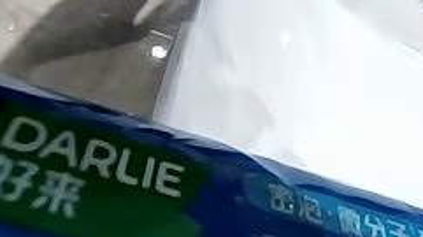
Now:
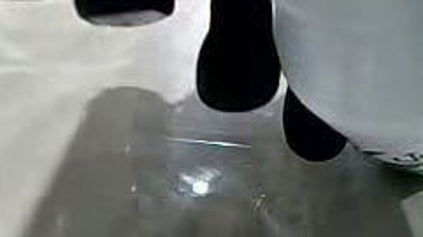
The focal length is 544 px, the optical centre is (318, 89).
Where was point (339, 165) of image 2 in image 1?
hidden
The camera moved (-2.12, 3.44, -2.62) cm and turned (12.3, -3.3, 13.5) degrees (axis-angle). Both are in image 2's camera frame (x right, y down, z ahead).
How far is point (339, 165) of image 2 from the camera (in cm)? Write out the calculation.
Same point in image 1: hidden, so can't triangulate
Depth ~ 13.2 cm
